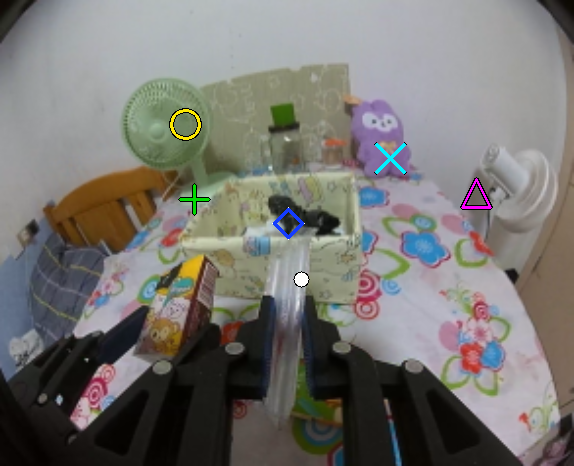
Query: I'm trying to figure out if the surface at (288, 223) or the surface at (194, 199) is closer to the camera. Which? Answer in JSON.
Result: {"estimate": "surface at (288, 223)"}
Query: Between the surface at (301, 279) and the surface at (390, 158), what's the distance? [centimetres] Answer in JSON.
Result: {"estimate_cm": 47.2}
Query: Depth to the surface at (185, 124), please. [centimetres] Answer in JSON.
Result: {"estimate_cm": 40.0}
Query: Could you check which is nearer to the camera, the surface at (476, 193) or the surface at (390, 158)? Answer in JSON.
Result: {"estimate": "surface at (390, 158)"}
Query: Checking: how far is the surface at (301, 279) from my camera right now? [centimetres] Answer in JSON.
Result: {"estimate_cm": 12.3}
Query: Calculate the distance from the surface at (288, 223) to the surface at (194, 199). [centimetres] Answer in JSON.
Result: {"estimate_cm": 34.4}
